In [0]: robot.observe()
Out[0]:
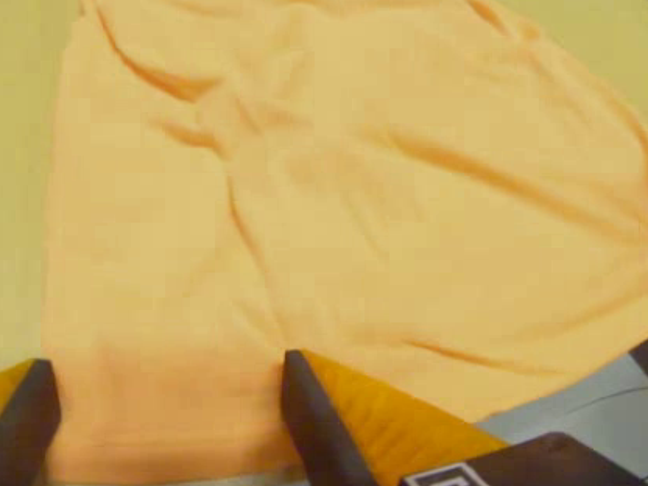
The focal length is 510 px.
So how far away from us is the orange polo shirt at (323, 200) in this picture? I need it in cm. 22.1 cm
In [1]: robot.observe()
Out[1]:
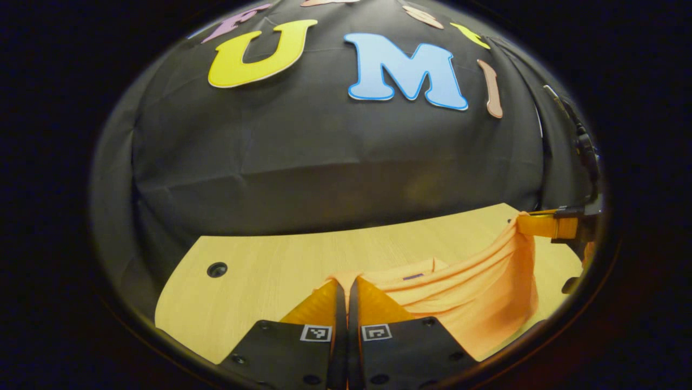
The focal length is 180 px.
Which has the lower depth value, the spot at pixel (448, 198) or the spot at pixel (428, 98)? the spot at pixel (428, 98)
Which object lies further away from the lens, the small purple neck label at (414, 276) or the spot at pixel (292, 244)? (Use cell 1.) the spot at pixel (292, 244)
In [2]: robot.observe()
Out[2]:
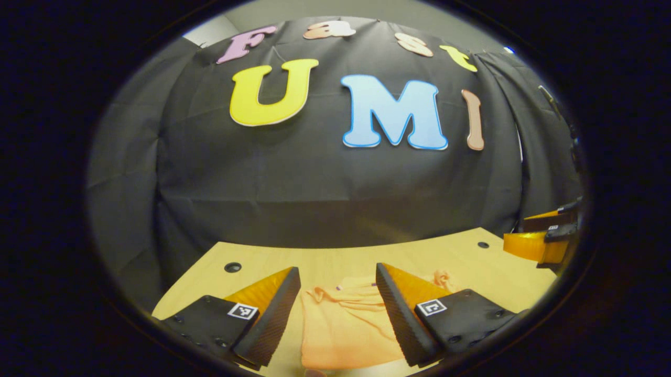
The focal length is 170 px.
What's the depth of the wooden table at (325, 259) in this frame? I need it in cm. 46.4 cm
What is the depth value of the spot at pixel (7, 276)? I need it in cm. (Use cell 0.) 16.5 cm
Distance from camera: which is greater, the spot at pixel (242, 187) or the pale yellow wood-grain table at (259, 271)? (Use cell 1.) the spot at pixel (242, 187)
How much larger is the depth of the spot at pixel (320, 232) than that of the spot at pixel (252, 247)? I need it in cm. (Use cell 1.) 9.4 cm
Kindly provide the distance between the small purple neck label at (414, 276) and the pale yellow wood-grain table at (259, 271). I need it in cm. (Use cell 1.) 29.2 cm
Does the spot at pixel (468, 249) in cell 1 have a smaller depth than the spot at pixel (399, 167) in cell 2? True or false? true
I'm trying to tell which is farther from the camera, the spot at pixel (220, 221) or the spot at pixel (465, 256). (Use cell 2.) the spot at pixel (220, 221)
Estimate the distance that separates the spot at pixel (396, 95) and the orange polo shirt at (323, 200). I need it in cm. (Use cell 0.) 10.0 cm
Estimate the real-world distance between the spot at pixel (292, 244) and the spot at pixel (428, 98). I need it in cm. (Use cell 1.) 52.0 cm
